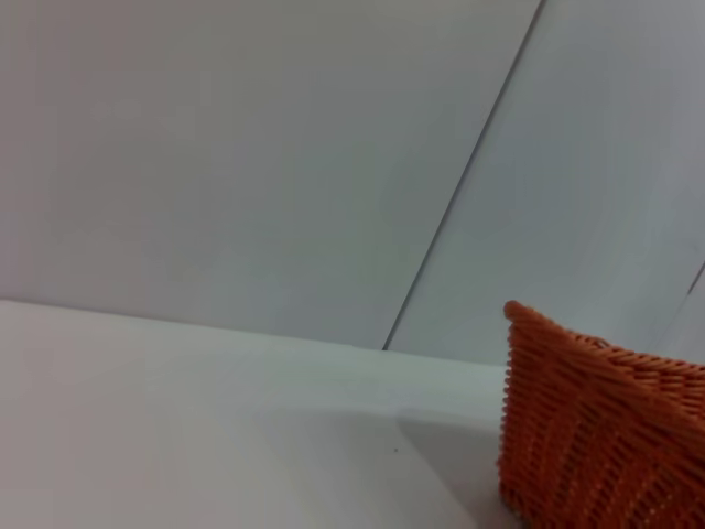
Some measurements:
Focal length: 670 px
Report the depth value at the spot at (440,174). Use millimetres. 534 millimetres
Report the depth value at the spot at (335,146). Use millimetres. 482 millimetres
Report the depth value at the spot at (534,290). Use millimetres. 645 millimetres
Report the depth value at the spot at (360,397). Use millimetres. 490 millimetres
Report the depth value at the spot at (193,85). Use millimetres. 420 millimetres
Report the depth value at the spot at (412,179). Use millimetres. 525 millimetres
